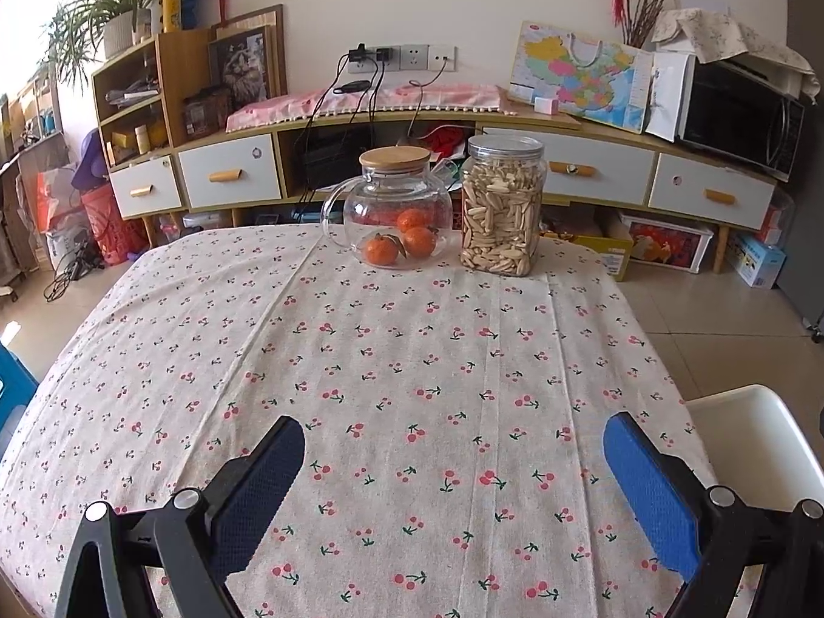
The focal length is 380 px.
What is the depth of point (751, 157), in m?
0.736
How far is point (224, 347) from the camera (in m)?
0.320
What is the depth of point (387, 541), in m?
0.199
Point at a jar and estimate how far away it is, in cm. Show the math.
Pixel: (502, 206)
Endpoints: (462, 199), (540, 209)
Apparent span = √((540 − 462)² + (209 − 199)²) = 79 px
True span ≈ 8.4 cm
Depth = focal length × true span / apparent span = 380 × 8.4 / 79 = 40.4 cm
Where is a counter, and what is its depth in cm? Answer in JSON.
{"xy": [401, 400], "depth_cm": 28.8}
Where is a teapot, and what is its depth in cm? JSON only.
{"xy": [395, 212], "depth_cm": 40.4}
